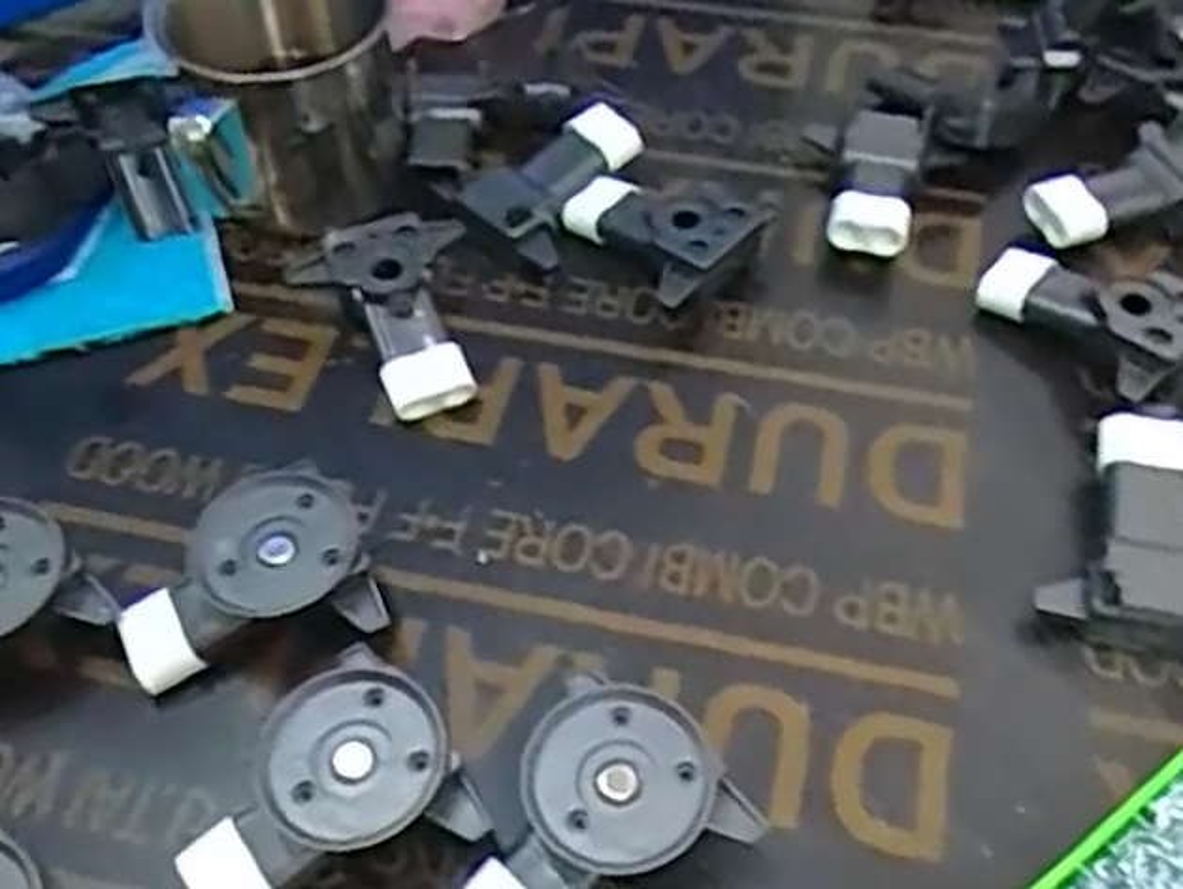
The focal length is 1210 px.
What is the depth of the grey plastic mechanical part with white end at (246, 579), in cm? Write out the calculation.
Opposite edges: (116, 629), (368, 556)
Physical span ~ 7.0 cm
Span in the image = sqrt((368 - 116)**2 + (629 - 556)**2) = 262 px
Distance = focal length * physical span / span in the image = 1210 * 7.0 / 262 = 32.3 cm
